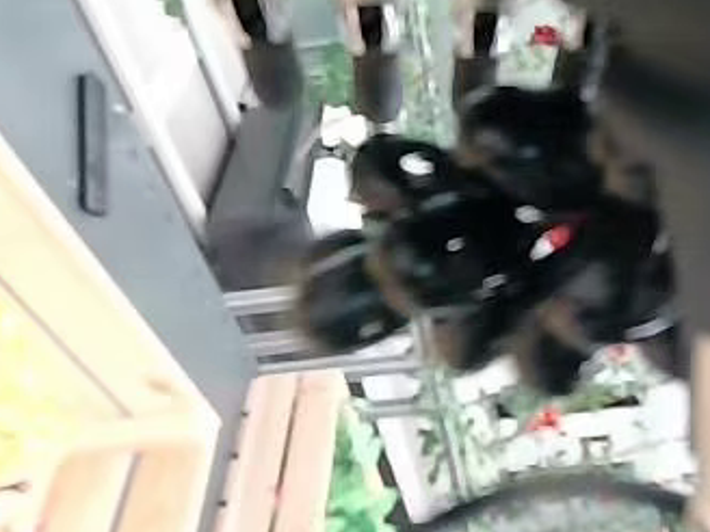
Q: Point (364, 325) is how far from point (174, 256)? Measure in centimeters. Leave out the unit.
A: 92.5
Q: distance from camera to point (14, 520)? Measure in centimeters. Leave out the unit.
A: 43.2
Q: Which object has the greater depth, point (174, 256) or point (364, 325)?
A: point (174, 256)
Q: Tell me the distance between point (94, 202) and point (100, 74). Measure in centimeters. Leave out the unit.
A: 17.7
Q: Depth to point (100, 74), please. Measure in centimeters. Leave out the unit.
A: 89.8
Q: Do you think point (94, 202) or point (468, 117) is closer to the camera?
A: point (468, 117)
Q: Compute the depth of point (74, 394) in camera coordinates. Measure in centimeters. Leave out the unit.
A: 60.9
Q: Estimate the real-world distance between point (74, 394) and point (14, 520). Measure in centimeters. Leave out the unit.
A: 18.4
